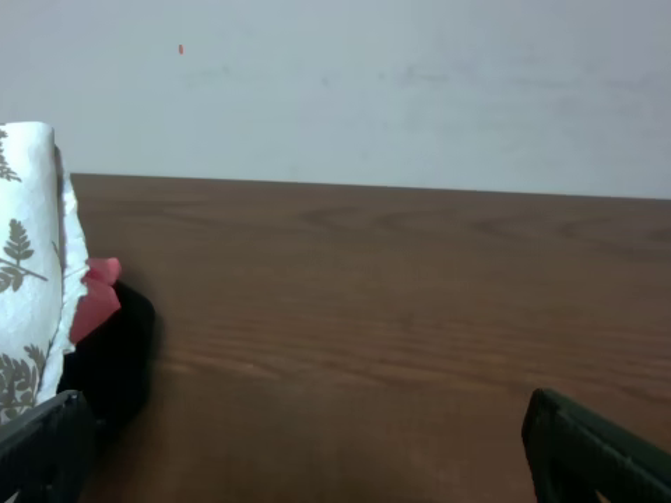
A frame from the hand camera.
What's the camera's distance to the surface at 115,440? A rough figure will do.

27 cm

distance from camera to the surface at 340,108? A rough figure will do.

57 cm

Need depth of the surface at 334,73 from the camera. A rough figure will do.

55 cm

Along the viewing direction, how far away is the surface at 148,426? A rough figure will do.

28 cm

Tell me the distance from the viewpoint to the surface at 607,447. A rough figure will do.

7 cm

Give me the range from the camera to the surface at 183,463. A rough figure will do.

26 cm

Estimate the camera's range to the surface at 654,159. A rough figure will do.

59 cm

